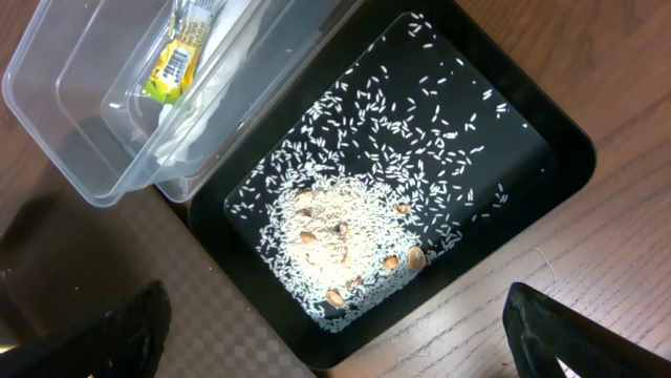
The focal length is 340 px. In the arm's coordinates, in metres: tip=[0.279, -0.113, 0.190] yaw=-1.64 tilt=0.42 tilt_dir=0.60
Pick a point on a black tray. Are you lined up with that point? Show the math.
Black tray: at (550, 169)
Spot straight below the gripper: (396, 205)
Offset right in the image ~ 0.111 m
Offset up in the image ~ 0.032 m
Image right, in the arm's axes = (cos(yaw), sin(yaw)) = (cos(-1.64), sin(-1.64)) = (-0.069, -0.998)
Image up, in the arm's axes = (-sin(yaw), cos(yaw)) = (0.998, -0.069)
Move = offset right * image right + offset up * image up = 0.111 * (-0.069, -0.998) + 0.032 * (0.998, -0.069) = (0.024, -0.113) m
Goal = tip + move = (0.279, -0.113) + (0.024, -0.113) = (0.303, -0.226) m
Distance to move = sqrt(0.024**2 + (-0.113)**2) = 0.116 m
Lined up (within 0.02 m)? 0.116 >= 0.02, so no
